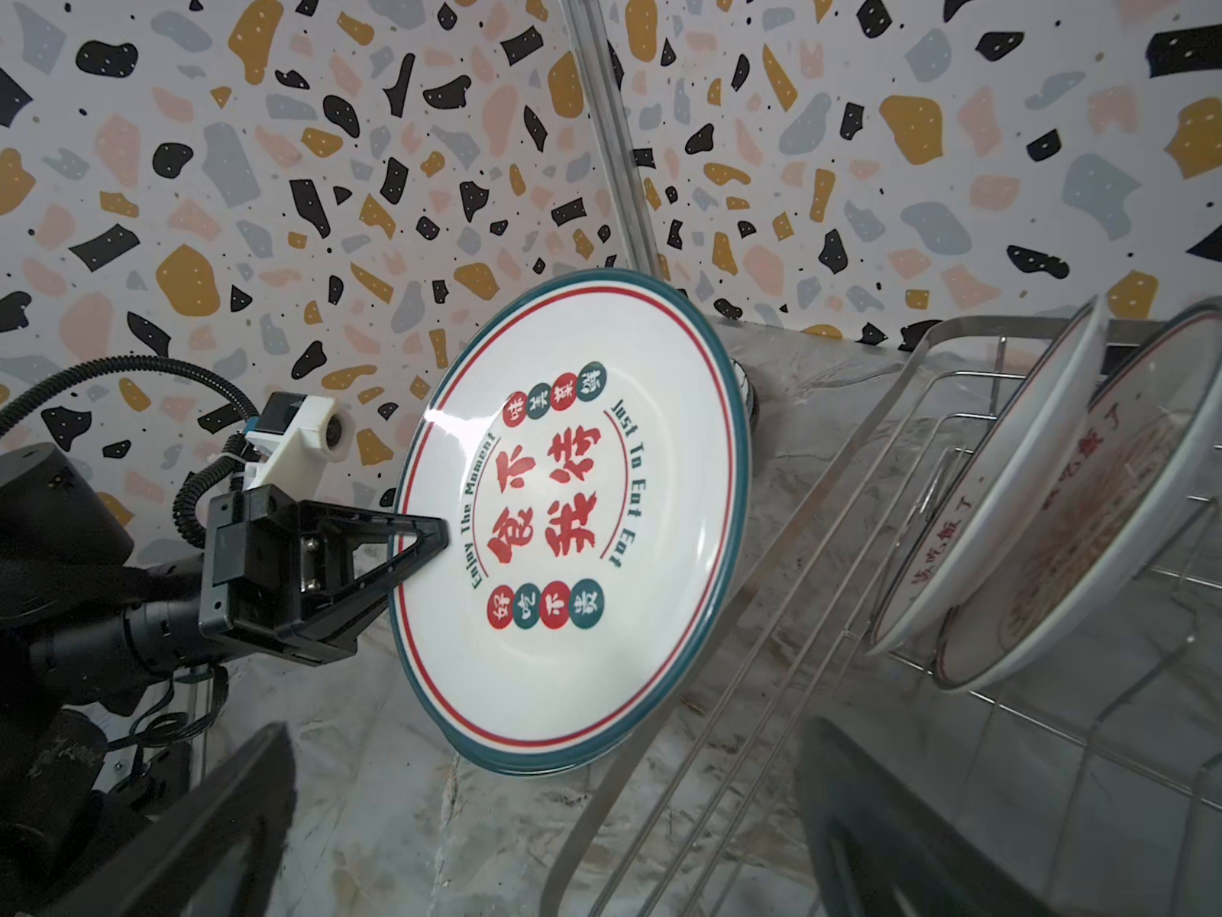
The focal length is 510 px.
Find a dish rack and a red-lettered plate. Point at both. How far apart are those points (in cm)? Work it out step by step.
Dish rack: at (1110, 769), depth ~ 23.3 cm
Red-lettered plate: at (576, 463), depth ~ 22.8 cm
Gap across the image ~ 27.6 cm
Depth gap = 23.3 - 22.8 = 0.5 cm
Total distance = sqrt(gap across the image**2 + depth gap**2) = sqrt(27.6**2 + 0.5**2) = 27.6 cm
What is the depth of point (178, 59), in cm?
49.3
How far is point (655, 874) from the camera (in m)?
0.27
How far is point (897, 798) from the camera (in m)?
0.07
